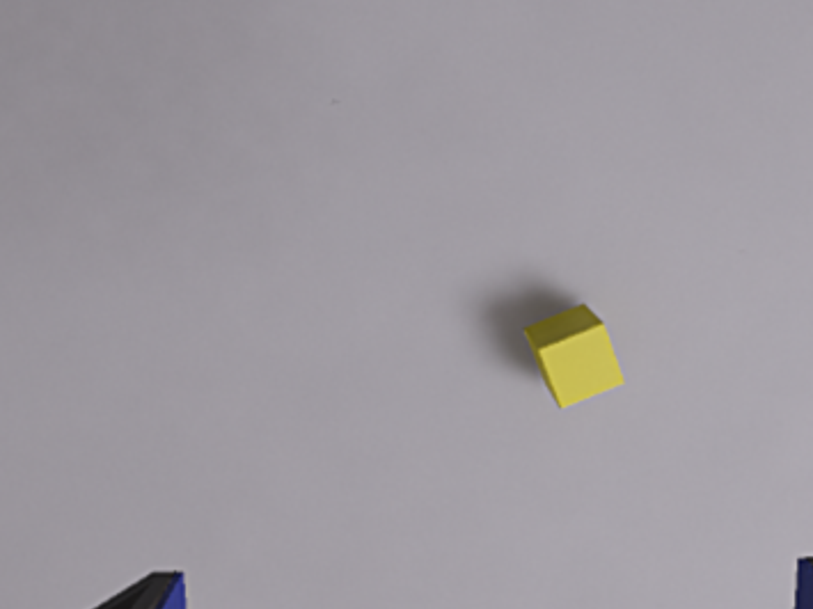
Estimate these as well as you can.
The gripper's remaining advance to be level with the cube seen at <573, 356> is 0.116 meters.
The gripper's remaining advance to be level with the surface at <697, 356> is 0.143 meters.
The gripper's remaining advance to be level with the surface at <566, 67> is 0.129 meters.
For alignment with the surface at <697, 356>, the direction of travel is right.
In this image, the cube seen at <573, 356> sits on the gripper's right.
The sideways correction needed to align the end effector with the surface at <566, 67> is 0.033 meters right.
